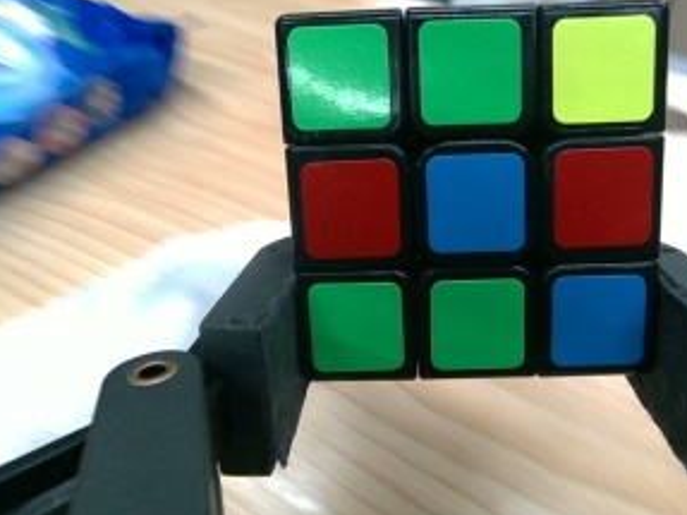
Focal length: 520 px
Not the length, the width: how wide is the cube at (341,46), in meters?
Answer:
Roughly 0.018 meters.
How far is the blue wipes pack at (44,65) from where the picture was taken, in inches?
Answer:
About 9.7 inches from the camera.
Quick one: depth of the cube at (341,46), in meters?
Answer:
Depth: 0.076 meters.
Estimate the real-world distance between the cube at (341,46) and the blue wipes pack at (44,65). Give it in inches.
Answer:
Somewhere around 9.6 inches.
